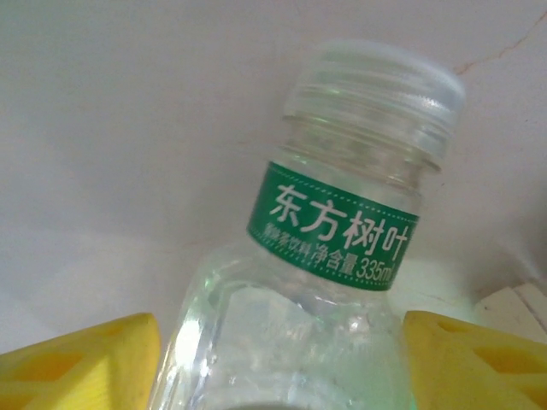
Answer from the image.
### Checking: how far is the spot at pixel (179, 70) from my camera right now (meters)?
around 0.104 meters

### What is the depth value of the spot at pixel (96, 232) (meters)?
around 0.121 meters

### How much extra distance from the camera does the spot at pixel (55, 266) have compared with the spot at pixel (121, 13) (meters)?
around 0.025 meters

